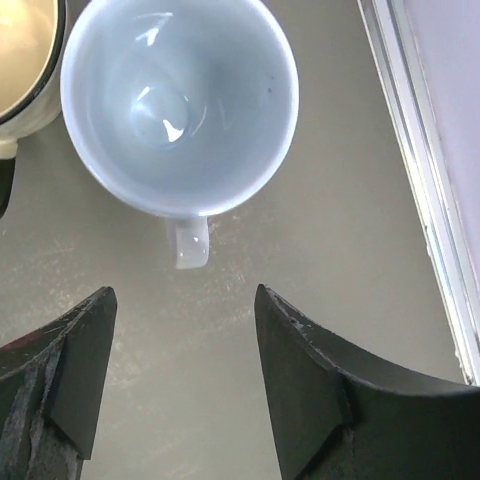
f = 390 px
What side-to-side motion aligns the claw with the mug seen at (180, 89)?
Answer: left 4 mm
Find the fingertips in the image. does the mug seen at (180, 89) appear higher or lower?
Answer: higher
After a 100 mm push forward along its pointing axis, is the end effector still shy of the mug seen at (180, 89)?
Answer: yes
